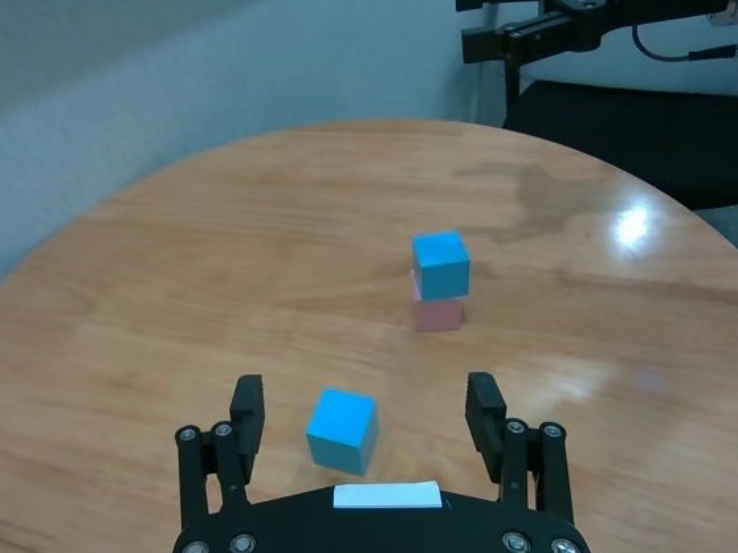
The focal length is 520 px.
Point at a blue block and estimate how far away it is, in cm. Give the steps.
Position in the image: (342, 433)
Edge pixels: (333, 467), (352, 392)
Apparent size = sqrt((352 - 333)**2 + (467 - 392)**2) = 77 px
Actual size ~ 4.0 cm
Distance from the camera = focal length * actual size / apparent size = 520 * 4.0 / 77 = 27.0 cm
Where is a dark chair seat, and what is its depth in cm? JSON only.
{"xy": [689, 143], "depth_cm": 106.1}
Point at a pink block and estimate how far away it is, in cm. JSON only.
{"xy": [441, 314], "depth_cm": 33.8}
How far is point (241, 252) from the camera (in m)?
0.441
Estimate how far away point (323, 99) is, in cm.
82.3
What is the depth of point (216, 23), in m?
0.602
